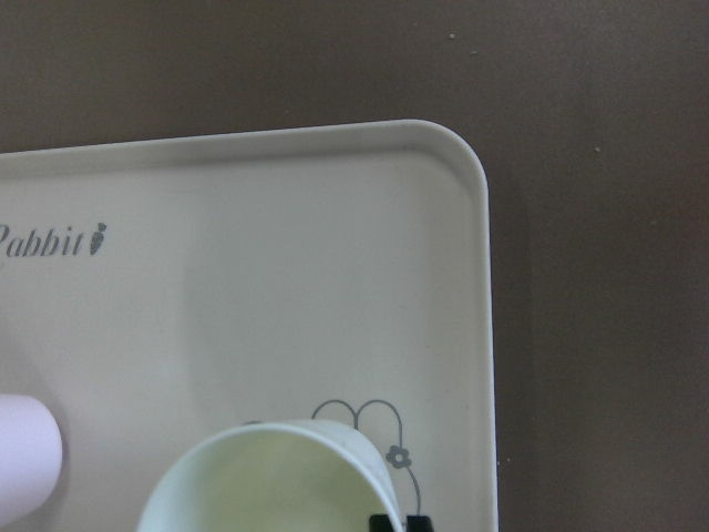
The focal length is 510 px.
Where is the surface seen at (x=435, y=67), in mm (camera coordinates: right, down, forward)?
(37, -91, 235)

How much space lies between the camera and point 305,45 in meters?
0.250

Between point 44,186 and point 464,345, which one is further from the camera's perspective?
point 44,186

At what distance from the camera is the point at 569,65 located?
22.2 centimetres

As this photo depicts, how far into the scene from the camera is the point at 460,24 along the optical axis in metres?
0.234

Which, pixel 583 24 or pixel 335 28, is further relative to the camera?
pixel 335 28

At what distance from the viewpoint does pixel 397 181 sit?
23.3 cm

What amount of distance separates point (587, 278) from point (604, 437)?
0.210 feet

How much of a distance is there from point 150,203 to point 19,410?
0.115m

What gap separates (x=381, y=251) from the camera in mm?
231

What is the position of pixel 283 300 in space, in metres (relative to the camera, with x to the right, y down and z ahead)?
(-0.034, 0.017, 0.239)

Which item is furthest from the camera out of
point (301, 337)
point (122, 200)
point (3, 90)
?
point (3, 90)

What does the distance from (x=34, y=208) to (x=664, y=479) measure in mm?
322

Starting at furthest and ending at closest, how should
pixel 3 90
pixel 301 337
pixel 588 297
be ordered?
pixel 3 90 → pixel 301 337 → pixel 588 297

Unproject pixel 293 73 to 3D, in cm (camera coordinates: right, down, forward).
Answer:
(-3.1, -9.3, 25.0)

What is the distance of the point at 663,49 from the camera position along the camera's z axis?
0.215 metres

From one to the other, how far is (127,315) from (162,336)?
22 millimetres

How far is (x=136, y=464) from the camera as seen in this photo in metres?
0.247

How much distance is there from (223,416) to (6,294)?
140mm

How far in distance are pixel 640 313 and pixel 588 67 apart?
4.20 inches

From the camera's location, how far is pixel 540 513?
208mm

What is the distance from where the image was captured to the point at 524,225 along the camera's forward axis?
0.220 meters
